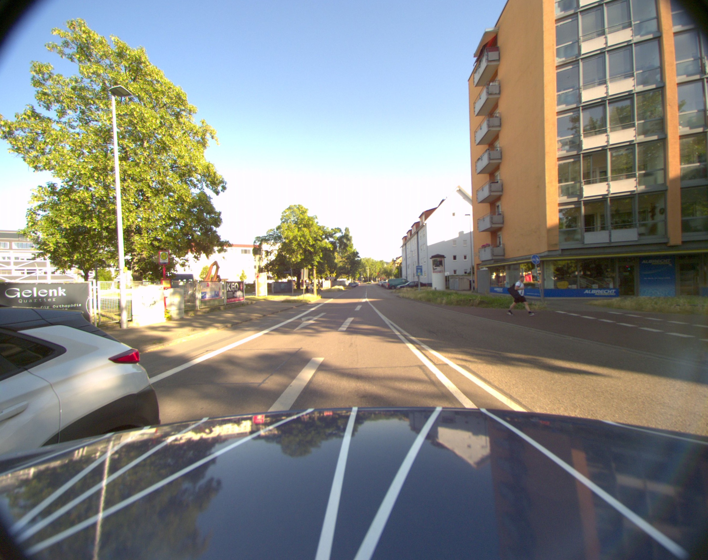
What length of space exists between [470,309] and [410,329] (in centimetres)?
679

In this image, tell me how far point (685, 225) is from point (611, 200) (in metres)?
3.45

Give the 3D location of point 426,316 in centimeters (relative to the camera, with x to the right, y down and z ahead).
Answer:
(340, 160, 1183)

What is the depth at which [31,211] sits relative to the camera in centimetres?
1130

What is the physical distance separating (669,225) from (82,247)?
101 ft

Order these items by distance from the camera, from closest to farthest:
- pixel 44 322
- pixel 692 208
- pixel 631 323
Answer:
pixel 44 322, pixel 631 323, pixel 692 208

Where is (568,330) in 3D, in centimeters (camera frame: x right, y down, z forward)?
(702, 157, 821)

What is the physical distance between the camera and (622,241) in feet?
45.6

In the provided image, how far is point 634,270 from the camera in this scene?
1474cm

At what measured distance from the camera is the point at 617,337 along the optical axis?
717 centimetres

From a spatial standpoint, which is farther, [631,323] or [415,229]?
[415,229]

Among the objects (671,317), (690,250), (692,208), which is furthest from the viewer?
(692,208)

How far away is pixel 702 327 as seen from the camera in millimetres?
7954

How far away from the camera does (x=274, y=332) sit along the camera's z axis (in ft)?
30.2

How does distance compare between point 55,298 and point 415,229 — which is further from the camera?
point 415,229

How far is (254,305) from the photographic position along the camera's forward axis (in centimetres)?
1894

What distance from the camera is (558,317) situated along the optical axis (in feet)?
34.5

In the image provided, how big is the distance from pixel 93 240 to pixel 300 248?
17.2 m

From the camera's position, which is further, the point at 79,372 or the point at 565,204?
the point at 565,204

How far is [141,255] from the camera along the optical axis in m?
13.4

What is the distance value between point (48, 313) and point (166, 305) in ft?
12.3

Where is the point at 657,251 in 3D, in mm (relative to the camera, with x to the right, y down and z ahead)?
(16458, -1713, 13563)

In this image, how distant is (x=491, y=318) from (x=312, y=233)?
17.3 meters
